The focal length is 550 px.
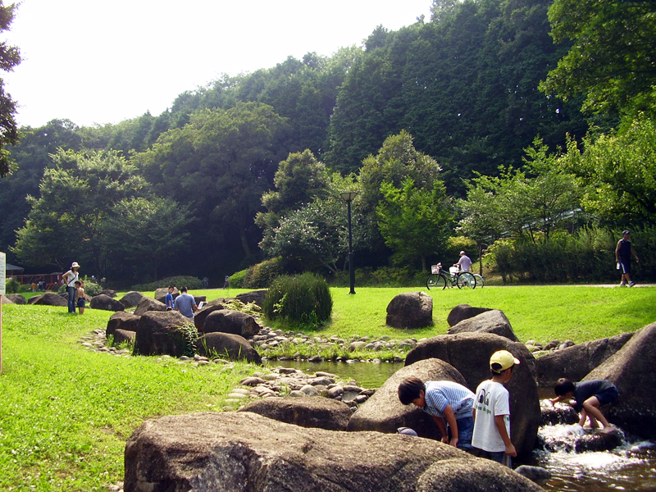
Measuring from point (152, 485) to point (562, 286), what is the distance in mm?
18400

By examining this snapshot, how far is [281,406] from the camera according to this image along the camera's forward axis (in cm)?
675

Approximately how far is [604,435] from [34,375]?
8.13 metres

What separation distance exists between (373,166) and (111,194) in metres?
25.1

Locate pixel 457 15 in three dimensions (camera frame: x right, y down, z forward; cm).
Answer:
(1237, -2189, 5209)

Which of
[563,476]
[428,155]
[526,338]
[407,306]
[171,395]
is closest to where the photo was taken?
[563,476]

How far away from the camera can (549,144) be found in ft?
139

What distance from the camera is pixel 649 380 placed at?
7871mm

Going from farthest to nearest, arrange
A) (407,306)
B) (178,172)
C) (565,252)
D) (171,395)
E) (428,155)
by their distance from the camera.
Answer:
(178,172)
(428,155)
(565,252)
(407,306)
(171,395)

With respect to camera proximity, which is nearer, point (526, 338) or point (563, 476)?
point (563, 476)

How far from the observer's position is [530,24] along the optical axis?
45.0m

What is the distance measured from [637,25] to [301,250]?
25563 mm

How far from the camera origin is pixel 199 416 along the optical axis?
15.4 feet

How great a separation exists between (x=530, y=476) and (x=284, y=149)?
50.9 m

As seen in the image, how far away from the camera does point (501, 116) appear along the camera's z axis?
45219 mm

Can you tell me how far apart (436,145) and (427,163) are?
9.49 meters

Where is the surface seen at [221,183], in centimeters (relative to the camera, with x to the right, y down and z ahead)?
(-1011, -597, 5212)

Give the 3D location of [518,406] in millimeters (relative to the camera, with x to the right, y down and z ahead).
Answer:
(2426, 2040, 6965)

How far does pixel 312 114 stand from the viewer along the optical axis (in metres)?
58.0

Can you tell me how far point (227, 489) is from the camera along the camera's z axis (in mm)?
3648

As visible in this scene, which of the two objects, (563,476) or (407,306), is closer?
(563,476)

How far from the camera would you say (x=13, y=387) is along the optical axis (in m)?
7.29

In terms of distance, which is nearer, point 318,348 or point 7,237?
point 318,348
